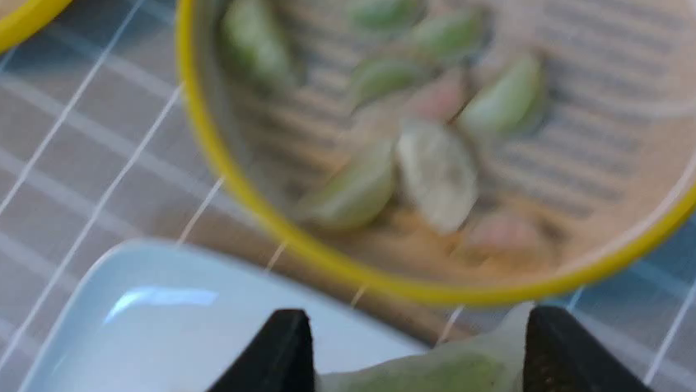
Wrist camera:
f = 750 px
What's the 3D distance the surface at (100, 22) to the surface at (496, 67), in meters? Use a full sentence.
The real-world distance between the surface at (100, 22) and the surface at (496, 67) is approximately 0.228 meters.
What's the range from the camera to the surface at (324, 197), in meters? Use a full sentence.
Seen from the camera, the surface at (324, 197) lies at a depth of 0.359 meters.
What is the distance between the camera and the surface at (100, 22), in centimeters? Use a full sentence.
The camera is separated from the surface at (100, 22) by 43.4 centimeters.
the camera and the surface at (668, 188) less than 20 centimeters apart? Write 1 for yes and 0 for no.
0
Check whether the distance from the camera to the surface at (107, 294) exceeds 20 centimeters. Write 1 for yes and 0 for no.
1
